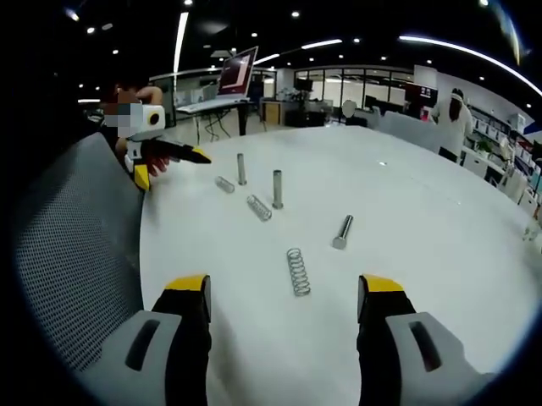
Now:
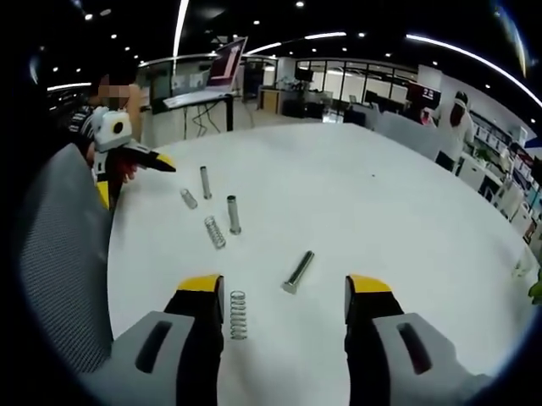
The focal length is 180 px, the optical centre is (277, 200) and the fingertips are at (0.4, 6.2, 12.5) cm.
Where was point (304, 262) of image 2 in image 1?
[347, 223]
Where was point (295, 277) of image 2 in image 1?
[342, 233]
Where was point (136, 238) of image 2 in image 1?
[173, 221]
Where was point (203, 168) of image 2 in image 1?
[240, 155]
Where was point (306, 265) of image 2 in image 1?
[348, 225]
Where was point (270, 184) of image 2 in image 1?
[297, 172]
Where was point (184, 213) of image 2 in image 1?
[220, 198]
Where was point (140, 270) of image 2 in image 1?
[181, 248]
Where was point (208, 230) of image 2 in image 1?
[251, 207]
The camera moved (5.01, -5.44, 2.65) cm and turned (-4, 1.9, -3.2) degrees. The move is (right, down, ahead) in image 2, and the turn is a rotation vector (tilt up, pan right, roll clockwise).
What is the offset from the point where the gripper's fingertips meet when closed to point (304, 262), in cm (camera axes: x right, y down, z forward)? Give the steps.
Match in image 1: (347, 223)
Lens distortion: small
With the camera's turn undone = (347, 223) rotated by (4, -1.9, 3.2) degrees = (339, 214)
Parallax in y = 214 - 262 = -48 px
Pixels from centre = 214 - 200 = 14 px
Depth = (focal length * move down - pixels from centre * move ahead) / parallax = (180 * (-5.44) - 14 * 2.65) / (-48) = (-979.2 - 37.1) / (-48) = -1016.3 / (-48) = 21.2 cm
Right of the camera ~ 3.4 cm
Down from the camera ~ 7.7 cm
Offset = (right, down, depth) - fingertips = (3.4, 7.7, 21.2) - (0.4, 6.2, 12.5) = (3.0, 1.5, 8.7) cm
Between the fingers? no
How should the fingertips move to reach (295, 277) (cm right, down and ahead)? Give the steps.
Match in image 1: (342, 233)
Lens distortion: small
With the camera's turn undone = (342, 233) rotated by (4, -1.9, 3.2) degrees = (333, 223)
Parallax in y = 223 - 277 = -54 px
Pixels from centre = 223 - 200 = 23 px
Depth = (focal length * move down - pixels from centre * move ahead) / parallax = (180 * (-5.44) - 23 * 2.65) / (-54) = (-979.2 - 60.95) / (-54) = -1040.15 / (-54) = 19.3 cm
Right of the camera ~ 2.1 cm
Down from the camera ~ 8.9 cm
Offset = (right, down, depth) - fingertips = (2.1, 8.9, 19.3) - (0.4, 6.2, 12.5) = (1.7, 2.7, 6.8) cm
Between the fingers? no
